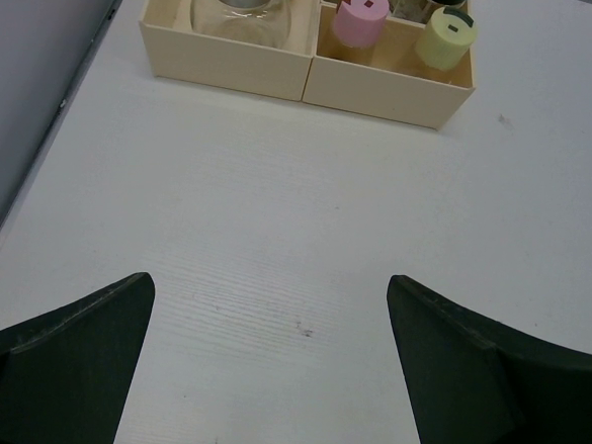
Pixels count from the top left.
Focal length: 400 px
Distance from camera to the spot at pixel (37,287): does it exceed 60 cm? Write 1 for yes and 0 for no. 0
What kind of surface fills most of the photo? A plain, pale, flat surface
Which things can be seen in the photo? Beige bins, jars or similar containers, dark gripper fingers
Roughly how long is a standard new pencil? A standard new pencil is about 19 centimetres long.
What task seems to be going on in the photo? The gripper may be about to pick up or sort the containers in the beige bins, though it isn't holding anything yet.
